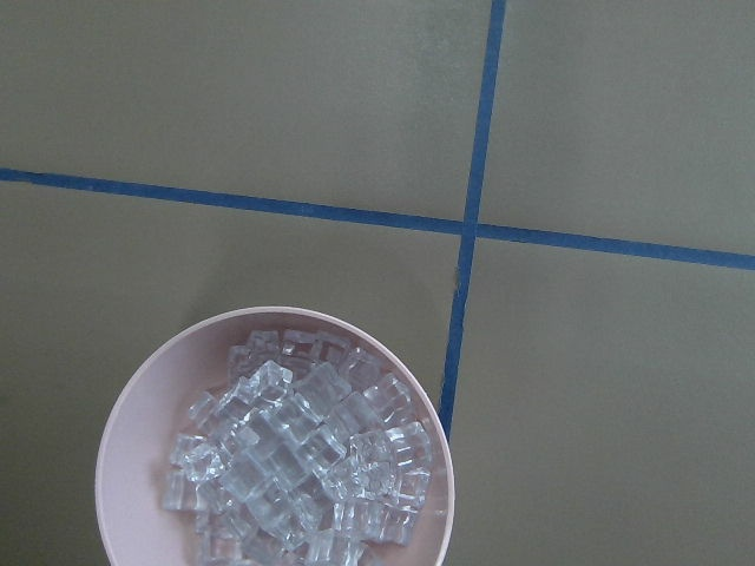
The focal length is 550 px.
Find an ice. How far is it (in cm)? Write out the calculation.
Pixel: (323, 388)
Opposite edges: (305, 403), (337, 376)
Span in pixels = sqrt((337 - 305)^2 + (403 - 376)^2) = 42 px
Physical span: about 2.6 cm
Distance = focal length * physical span / span in pixels = 550 * 2.6 / 42 = 34.0 cm
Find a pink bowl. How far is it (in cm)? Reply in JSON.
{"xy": [143, 535], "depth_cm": 33.1}
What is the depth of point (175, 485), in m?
0.355
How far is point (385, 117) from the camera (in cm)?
40.6
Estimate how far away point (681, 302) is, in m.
0.384
